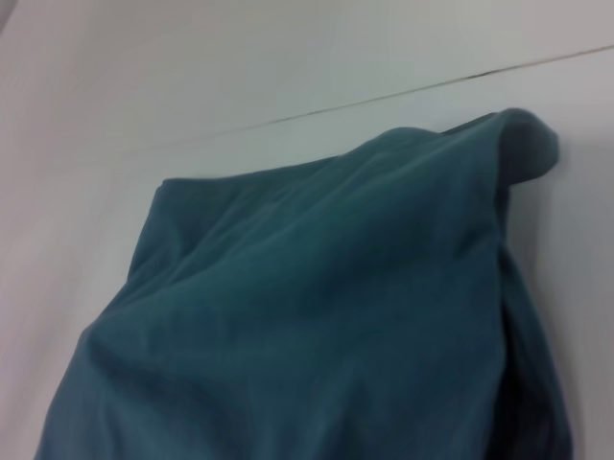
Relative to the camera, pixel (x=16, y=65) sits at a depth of 0.725 m.
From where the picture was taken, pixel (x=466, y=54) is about 0.342 m away.
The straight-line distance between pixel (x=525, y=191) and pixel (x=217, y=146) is 0.232 m.
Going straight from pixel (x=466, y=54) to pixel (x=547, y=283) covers 0.155 m.
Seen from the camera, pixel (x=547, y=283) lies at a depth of 0.254 m.
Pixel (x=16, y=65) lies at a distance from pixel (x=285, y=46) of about 0.450 m.
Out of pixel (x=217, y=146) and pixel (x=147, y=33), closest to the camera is pixel (x=217, y=146).
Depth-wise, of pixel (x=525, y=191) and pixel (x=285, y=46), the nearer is pixel (x=525, y=191).
